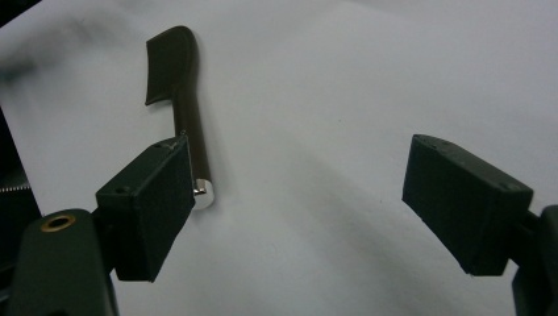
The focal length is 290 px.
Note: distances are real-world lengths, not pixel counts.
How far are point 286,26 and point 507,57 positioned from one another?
0.162 meters

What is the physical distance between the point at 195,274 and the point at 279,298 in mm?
49

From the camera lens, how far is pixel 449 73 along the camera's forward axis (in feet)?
0.589

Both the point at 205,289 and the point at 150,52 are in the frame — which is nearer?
the point at 205,289

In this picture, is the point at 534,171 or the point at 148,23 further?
the point at 148,23

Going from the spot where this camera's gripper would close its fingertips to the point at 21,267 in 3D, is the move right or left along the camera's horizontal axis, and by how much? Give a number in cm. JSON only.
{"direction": "left", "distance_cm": 5.8}

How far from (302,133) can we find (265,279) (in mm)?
90

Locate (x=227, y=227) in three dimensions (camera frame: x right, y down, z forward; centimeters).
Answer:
(-3.0, 4.0, 16.5)

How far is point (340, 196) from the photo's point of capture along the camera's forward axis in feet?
0.514

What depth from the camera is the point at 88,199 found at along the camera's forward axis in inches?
8.13

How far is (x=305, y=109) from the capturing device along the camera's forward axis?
0.639 ft

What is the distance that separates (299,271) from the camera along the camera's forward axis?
14.1cm

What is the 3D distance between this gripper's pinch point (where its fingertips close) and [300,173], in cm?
5.9

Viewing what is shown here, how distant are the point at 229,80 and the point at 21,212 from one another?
0.204 metres

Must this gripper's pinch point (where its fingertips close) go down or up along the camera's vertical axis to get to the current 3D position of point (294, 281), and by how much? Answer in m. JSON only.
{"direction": "down", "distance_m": 0.054}

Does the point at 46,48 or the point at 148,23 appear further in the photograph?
the point at 46,48

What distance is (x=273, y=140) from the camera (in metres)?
0.189

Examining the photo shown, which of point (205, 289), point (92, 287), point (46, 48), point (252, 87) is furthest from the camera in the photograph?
point (46, 48)

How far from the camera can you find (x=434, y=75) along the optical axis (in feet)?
0.595

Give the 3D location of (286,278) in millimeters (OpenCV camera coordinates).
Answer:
(4, 60, 142)

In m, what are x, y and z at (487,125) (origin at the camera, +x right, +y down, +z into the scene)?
(0.114, -0.017, 0.155)

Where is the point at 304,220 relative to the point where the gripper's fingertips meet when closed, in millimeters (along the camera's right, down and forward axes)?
(5, 27, 42)

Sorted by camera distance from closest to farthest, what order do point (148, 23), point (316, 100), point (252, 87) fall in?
point (316, 100) < point (252, 87) < point (148, 23)

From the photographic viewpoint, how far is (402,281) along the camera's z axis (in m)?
0.127

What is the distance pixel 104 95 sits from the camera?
0.268 metres

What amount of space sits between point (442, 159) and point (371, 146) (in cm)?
8.4

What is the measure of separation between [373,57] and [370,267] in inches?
5.67
